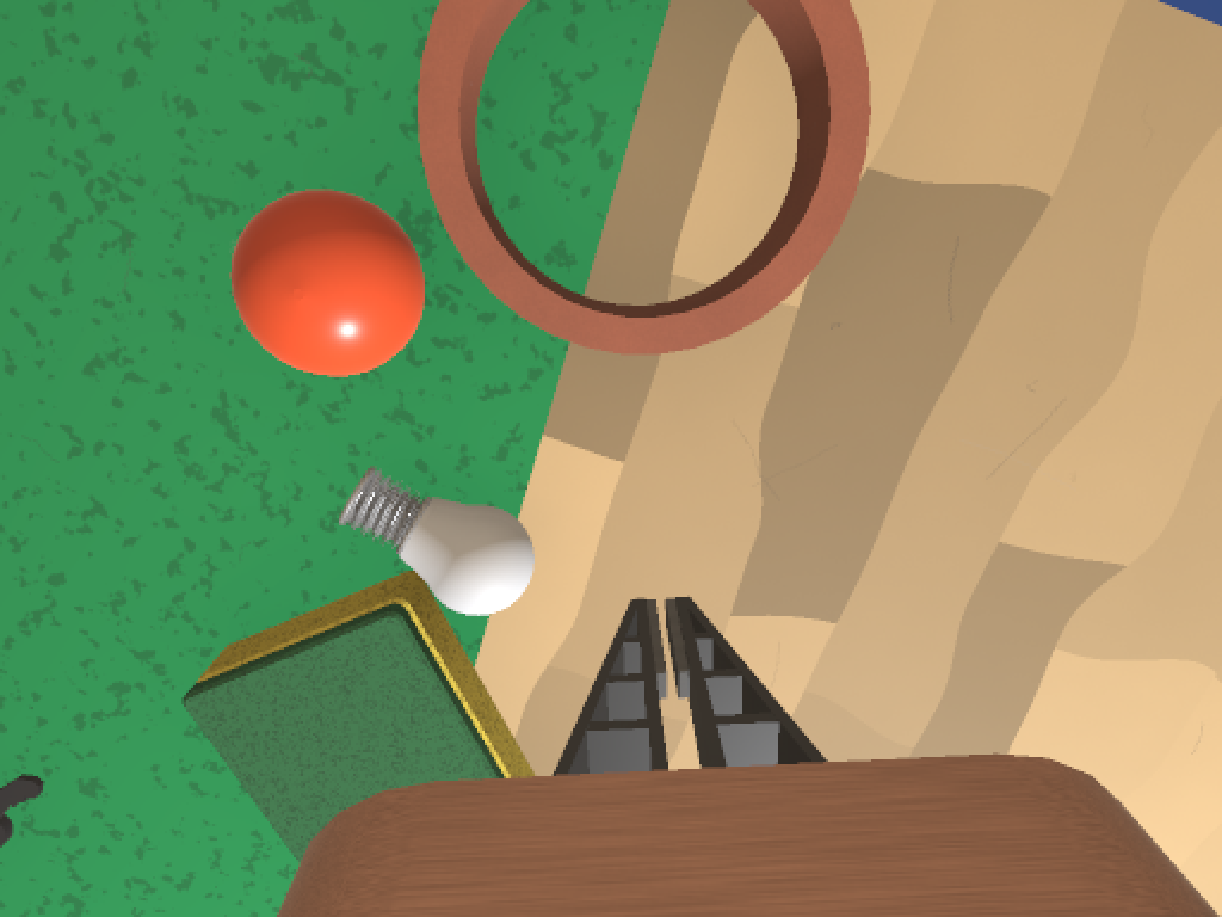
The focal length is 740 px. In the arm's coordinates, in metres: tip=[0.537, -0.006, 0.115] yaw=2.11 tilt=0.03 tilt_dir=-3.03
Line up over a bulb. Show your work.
Bulb: pixel (447, 543)
Going straight down, the gripper lands at: (645, 529)
Gap right in the picture ≈ -0.049 m
Gap up in the picture ≈ 0.010 m
Picture right, in the arm's axes = (cos(yaw), sin(yaw)) = (cos(2.11), sin(2.11)) = (-0.513, 0.858)
Picture up, in the arm's axes = (-sin(yaw), cos(yaw)) = (-0.858, -0.513)
Move = gap right × picture right + gap up × picture up = -0.049 × (-0.513, 0.858) + 0.010 × (-0.858, -0.513) = (0.017, -0.047) m
Target = tip + move = (0.537, -0.006) + (0.017, -0.047) = (0.554, -0.053) m
Distance to move = √(0.017² + (-0.047)²) = 0.050 m
Lined up before moving (within 0.02 m)? 0.050 ≥ 0.02, so no
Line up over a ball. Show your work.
Ball: pixel (328, 282)
Going straight down, the gripper lands at: (645, 529)
Gap right in the picture ≈ -0.064 m
Gap up in the picture ≈ 0.073 m
Picture right, in the arm's axes = (cos(yaw), sin(yaw)) = (cos(2.11), sin(2.11)) = (-0.513, 0.858)
Picture up, in the arm's axes = (-sin(yaw), cos(yaw)) = (-0.858, -0.513)
Move = gap right × picture right + gap up × picture up = -0.064 × (-0.513, 0.858) + 0.073 × (-0.858, -0.513) = (-0.030, -0.092) m
Target = tip + move = (0.537, -0.006) + (-0.030, -0.092) = (0.507, -0.098) m
Distance to move = √((-0.030)² + (-0.092)²) = 0.097 m
Lined up before moving (within 0.02 m)? 0.097 ≥ 0.02, so no
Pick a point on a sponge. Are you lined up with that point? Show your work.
Sponge: pixel (352, 708)
Going straight down, the gripper lands at: (645, 529)
Gap right in the picture ≈ -0.079 m
Gap up in the picture ≈ -0.034 m
Picture right, in the arm's axes = (cos(yaw), sin(yaw)) = (cos(2.11), sin(2.11)) = (-0.513, 0.858)
Picture up, in the arm's axes = (-sin(yaw), cos(yaw)) = (-0.858, -0.513)
Move = gap right × picture right + gap up × picture up = -0.079 × (-0.513, 0.858) + (-0.034) × (-0.858, -0.513) = (0.070, -0.050) m
Target = tip + move = (0.537, -0.006) + (0.070, -0.050) = (0.607, -0.056) m
Distance to move = √(0.070² + (-0.050)²) = 0.086 m
Lined up (within 0.02 m)? 0.086 ≥ 0.02, so no
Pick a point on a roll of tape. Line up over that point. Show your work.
Roll of tape: pixel (757, 280)
Going straight down, the gripper lands at: (645, 529)
Gap right in the picture ≈ 0.025 m
Gap up in the picture ≈ 0.069 m
Picture right, in the arm's axes = (cos(yaw), sin(yaw)) = (cos(2.11), sin(2.11)) = (-0.513, 0.858)
Picture up, in the arm's axes = (-sin(yaw), cos(yaw)) = (-0.858, -0.513)
Move = gap right × picture right + gap up × picture up = 0.025 × (-0.513, 0.858) + 0.069 × (-0.858, -0.513) = (-0.072, -0.014) m
Target = tip + move = (0.537, -0.006) + (-0.072, -0.014) = (0.465, -0.020) m
Distance to move = √((-0.072)² + (-0.014)²) = 0.073 m
Lined up before moving (within 0.02 m)? 0.073 ≥ 0.02, so no
